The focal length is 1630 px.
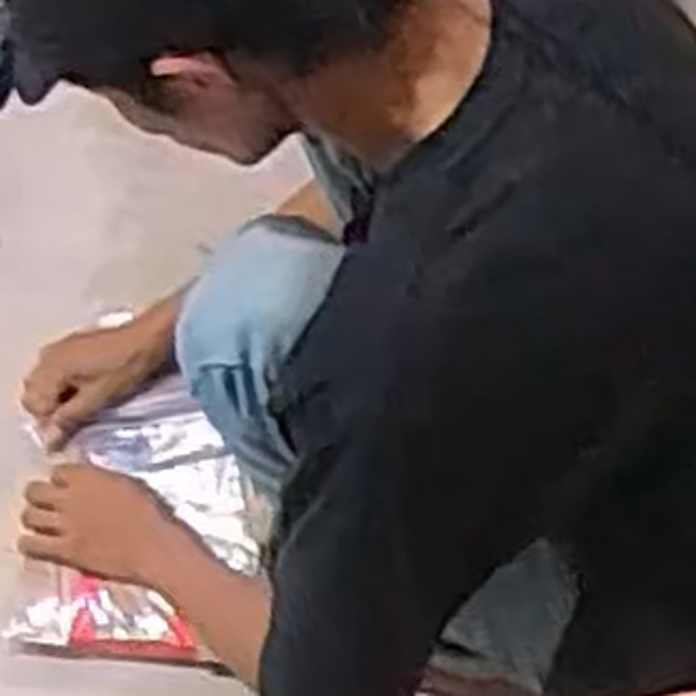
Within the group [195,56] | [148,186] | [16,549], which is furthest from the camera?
[148,186]

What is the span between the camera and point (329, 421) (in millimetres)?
870

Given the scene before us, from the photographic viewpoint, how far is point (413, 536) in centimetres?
91.3

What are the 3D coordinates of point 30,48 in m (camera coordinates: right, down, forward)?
(-0.165, -0.156, 0.859)

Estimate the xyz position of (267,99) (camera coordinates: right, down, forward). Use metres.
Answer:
(-0.043, -0.132, 0.886)

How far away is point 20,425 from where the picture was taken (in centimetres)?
133.7

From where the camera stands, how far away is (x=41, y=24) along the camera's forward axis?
0.846m

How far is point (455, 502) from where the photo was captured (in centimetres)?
90.3

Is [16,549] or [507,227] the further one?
[16,549]

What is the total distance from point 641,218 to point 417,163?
0.123 metres

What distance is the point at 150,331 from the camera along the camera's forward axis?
134.4 centimetres

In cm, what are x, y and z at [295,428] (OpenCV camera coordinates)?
(-2.8, 4.3, 87.8)

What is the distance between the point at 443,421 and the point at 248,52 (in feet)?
0.709

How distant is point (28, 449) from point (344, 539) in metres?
0.493

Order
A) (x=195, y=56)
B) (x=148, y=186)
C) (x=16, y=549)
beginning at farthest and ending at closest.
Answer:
(x=148, y=186) > (x=16, y=549) > (x=195, y=56)

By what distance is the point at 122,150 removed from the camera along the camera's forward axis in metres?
1.718

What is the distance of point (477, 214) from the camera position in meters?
0.870

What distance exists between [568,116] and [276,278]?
0.589 ft

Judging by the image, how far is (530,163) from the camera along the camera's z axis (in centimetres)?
87.8

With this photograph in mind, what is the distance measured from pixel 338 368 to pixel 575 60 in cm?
21.9

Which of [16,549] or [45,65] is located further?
[16,549]

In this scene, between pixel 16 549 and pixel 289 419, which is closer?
pixel 289 419

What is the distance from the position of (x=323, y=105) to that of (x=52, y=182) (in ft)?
3.134
